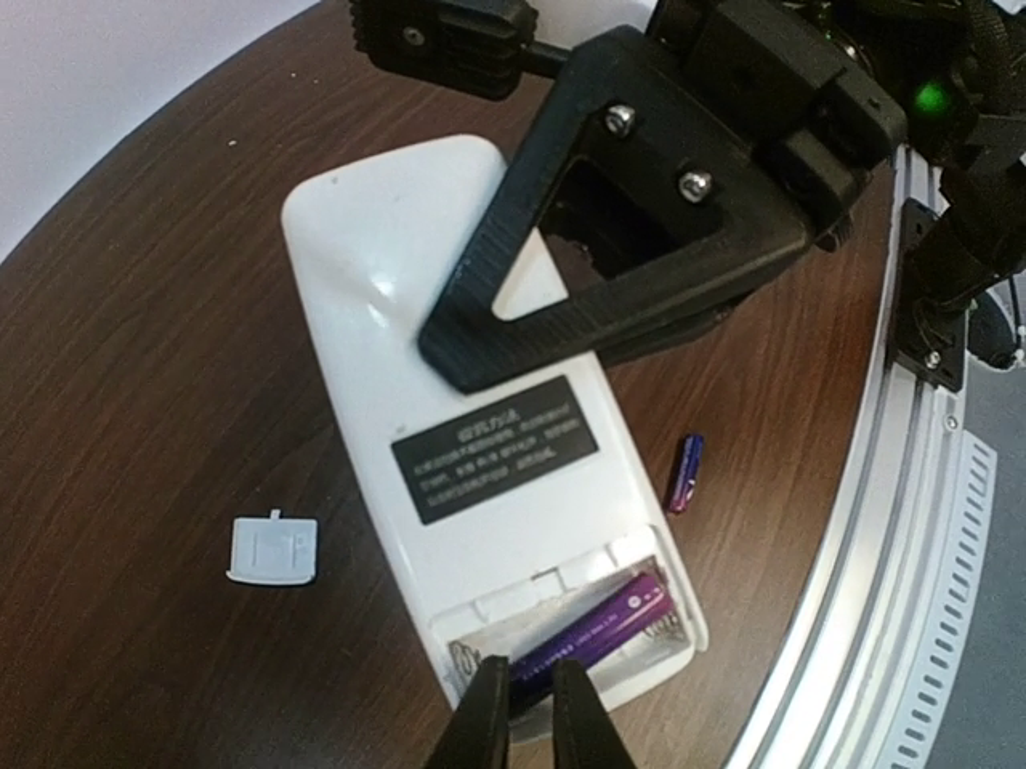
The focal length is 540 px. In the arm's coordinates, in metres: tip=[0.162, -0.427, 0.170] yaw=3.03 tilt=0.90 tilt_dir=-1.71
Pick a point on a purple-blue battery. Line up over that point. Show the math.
Purple-blue battery: at (643, 601)
Going straight down, the gripper lands at: (532, 679)
Gap right in the picture ≈ 0.022 m
Gap up in the picture ≈ 0.014 m
Picture right, in the arm's axes = (cos(yaw), sin(yaw)) = (cos(3.03), sin(3.03)) = (-0.994, 0.111)
Picture up, in the arm's axes = (-sin(yaw), cos(yaw)) = (-0.111, -0.994)
Move = gap right × picture right + gap up × picture up = 0.022 × (-0.994, 0.111) + 0.014 × (-0.111, -0.994) = (-0.023, -0.011) m
New position = tip + move = (0.162, -0.427) + (-0.023, -0.011) = (0.139, -0.438) m
Distance to move = √((-0.023)² + (-0.011)²) = 0.025 m
Already lined up (within 0.02 m)? 0.025 ≥ 0.02, so no
